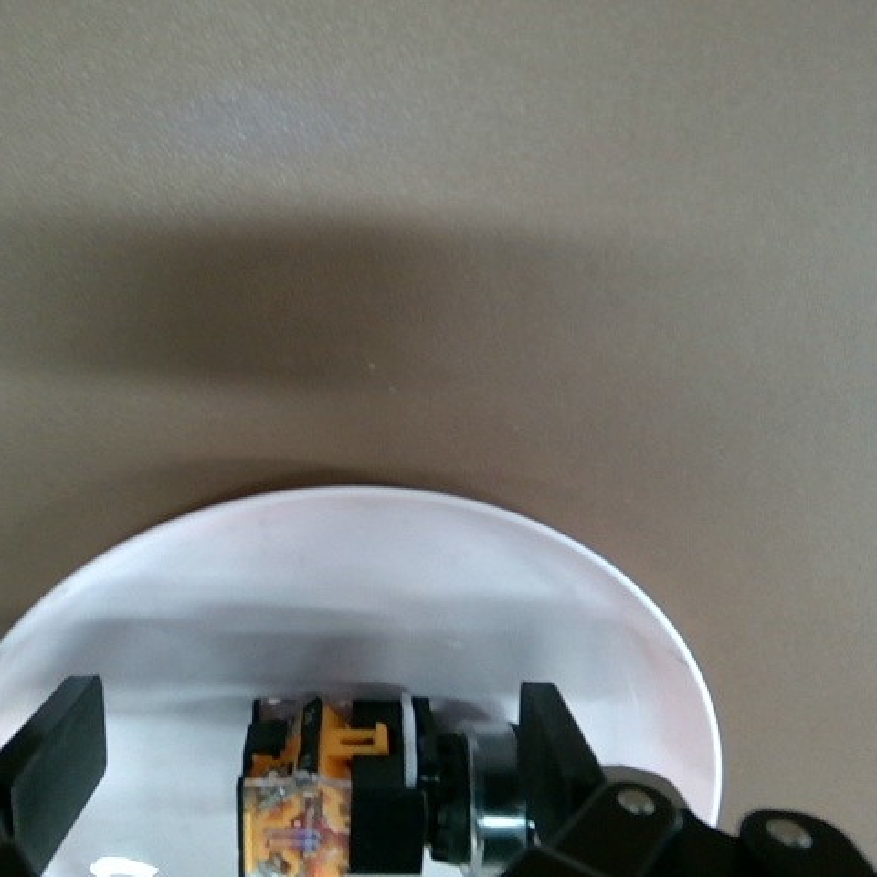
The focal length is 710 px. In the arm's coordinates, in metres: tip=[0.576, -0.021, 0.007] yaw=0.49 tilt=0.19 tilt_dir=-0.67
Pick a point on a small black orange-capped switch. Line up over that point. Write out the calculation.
Small black orange-capped switch: pixel (360, 804)
Going straight down, the gripper lands at: (316, 670)
Error right in the image ≈ 0.009 m
Error up in the image ≈ -0.014 m
Image right, in the arm's axes = (cos(yaw), sin(yaw)) = (cos(0.49), sin(0.49)) = (0.882, 0.471)
Image up, in the arm's axes = (-sin(yaw), cos(yaw)) = (-0.471, 0.882)
Move = error right * image right + error up * image up = 0.009 * (0.882, 0.471) + (-0.014) * (-0.471, 0.882) = (0.015, -0.008) m
New position = tip + move = (0.576, -0.021) + (0.015, -0.008) = (0.591, -0.029) m
Distance to move = sqrt(0.015^2 + (-0.008)^2) = 0.017 m
Lined up to begin with (within 0.02 m)? 0.017 < 0.02, so yes
